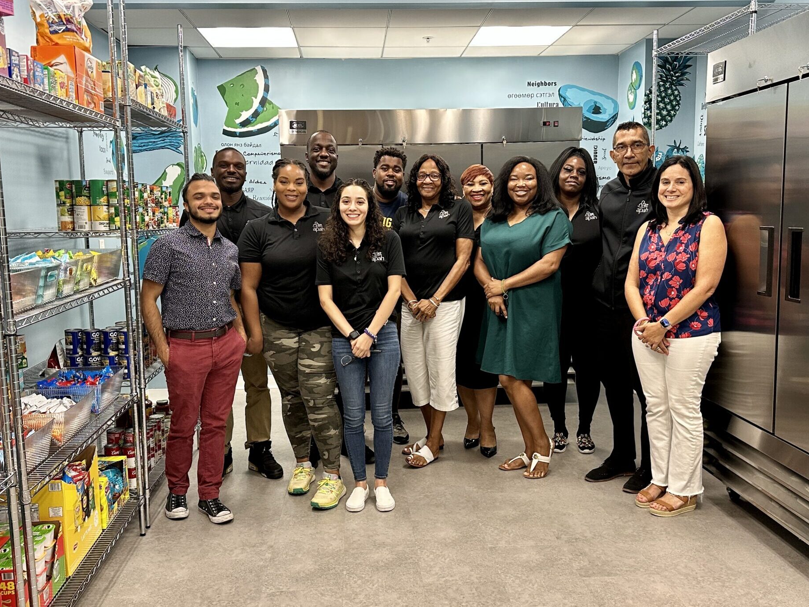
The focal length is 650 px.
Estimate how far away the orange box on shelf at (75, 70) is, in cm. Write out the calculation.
Endpoints: (36, 45), (102, 111)
True size ≈ 37.4 cm
Size in pixels = √((102 − 36)² + (111 − 45)²) = 93 px
Depth = focal length × true size ÷ size in pixels = 650 × 37.4 ÷ 93 = 261.4 cm
